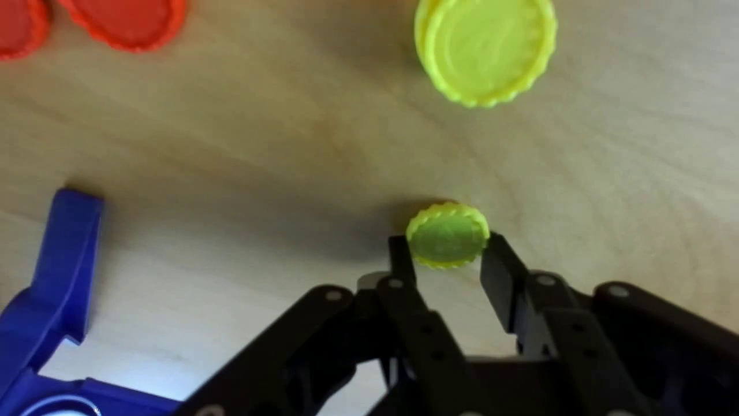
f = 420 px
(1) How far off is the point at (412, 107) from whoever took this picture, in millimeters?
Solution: 134
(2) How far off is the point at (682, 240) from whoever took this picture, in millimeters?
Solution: 167
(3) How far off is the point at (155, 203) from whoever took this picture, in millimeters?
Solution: 163
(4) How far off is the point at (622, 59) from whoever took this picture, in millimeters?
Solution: 123
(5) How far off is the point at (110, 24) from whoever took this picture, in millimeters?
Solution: 115
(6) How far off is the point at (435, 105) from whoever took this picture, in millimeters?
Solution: 134
